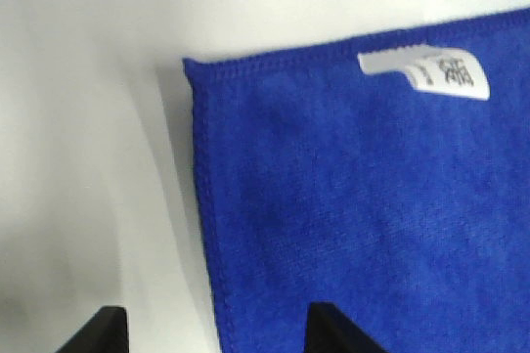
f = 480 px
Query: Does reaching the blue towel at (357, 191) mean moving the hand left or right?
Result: Should be right.
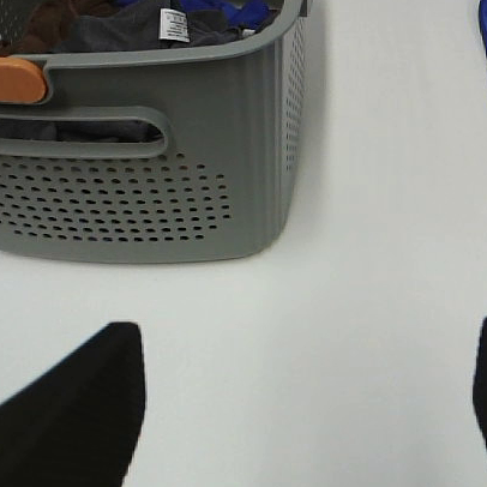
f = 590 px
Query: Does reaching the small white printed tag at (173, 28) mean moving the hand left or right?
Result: Should be left.
